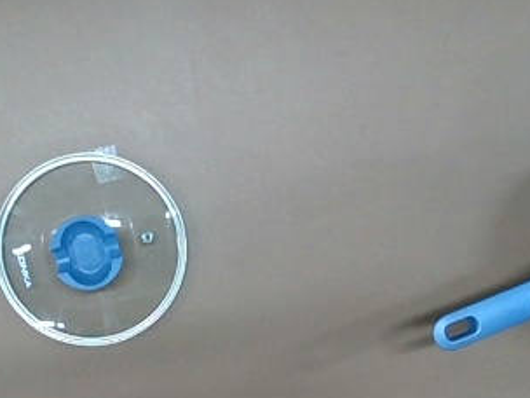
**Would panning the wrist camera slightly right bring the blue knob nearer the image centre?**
No.

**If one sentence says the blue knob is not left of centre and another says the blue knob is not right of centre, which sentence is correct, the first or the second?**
The second.

